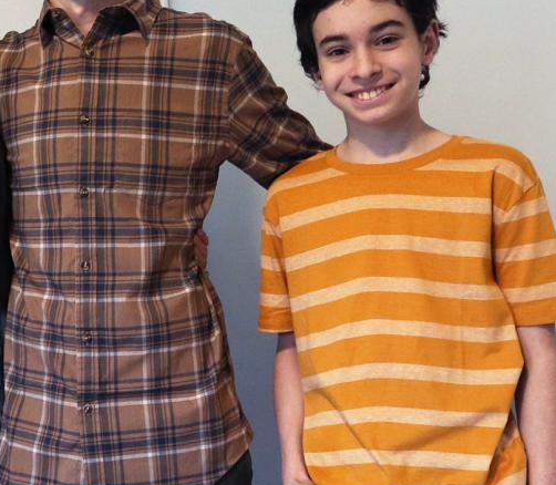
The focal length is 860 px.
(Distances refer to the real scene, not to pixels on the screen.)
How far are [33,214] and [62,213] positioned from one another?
56 millimetres

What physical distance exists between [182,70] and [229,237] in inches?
33.4

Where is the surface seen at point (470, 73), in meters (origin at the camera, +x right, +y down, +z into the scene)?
(0.36, -0.32, 1.77)

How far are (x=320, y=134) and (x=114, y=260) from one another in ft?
2.78

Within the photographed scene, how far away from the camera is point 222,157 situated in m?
1.39

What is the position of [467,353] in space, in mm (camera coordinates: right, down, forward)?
(248, 151, 1195)

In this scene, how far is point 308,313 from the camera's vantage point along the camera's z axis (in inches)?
50.0

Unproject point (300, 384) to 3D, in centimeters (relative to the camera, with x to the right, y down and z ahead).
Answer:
(3, 22, 132)

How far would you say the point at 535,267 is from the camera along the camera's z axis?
1193 mm

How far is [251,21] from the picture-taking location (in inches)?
82.4

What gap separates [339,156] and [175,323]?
1.13 feet

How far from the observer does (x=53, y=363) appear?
122 cm

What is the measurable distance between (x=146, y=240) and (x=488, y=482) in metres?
0.58

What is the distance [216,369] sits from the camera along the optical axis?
4.27 feet

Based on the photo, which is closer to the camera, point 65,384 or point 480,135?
point 65,384

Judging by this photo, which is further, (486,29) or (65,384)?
(486,29)

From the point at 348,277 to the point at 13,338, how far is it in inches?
20.0

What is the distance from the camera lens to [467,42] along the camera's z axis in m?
1.77

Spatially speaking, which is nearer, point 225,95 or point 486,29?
point 225,95

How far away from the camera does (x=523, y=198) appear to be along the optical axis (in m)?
1.20

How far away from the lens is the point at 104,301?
124 cm
